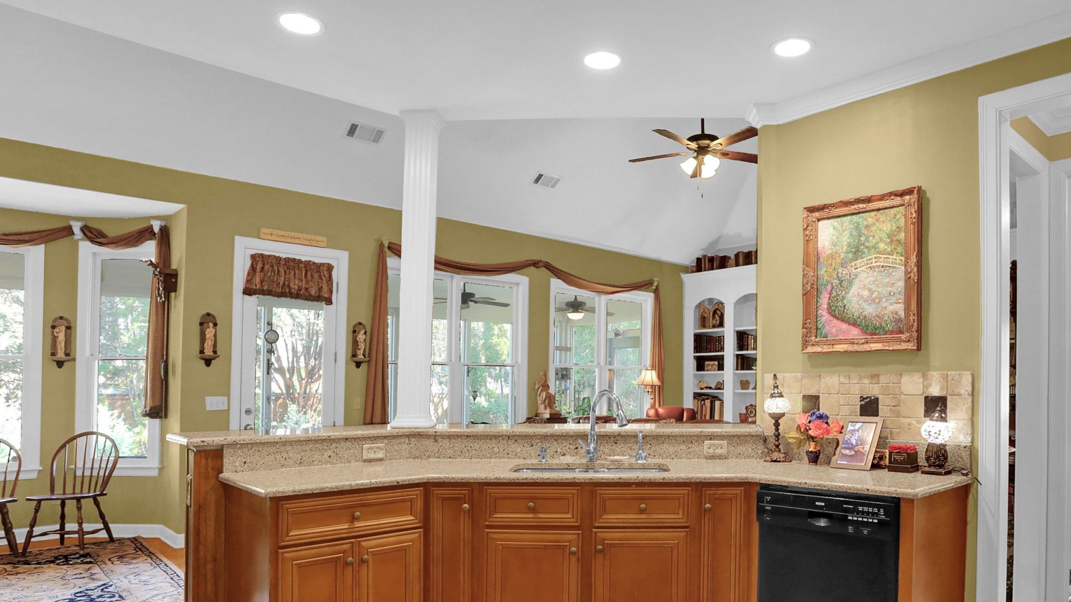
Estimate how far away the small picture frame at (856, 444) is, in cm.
353.3
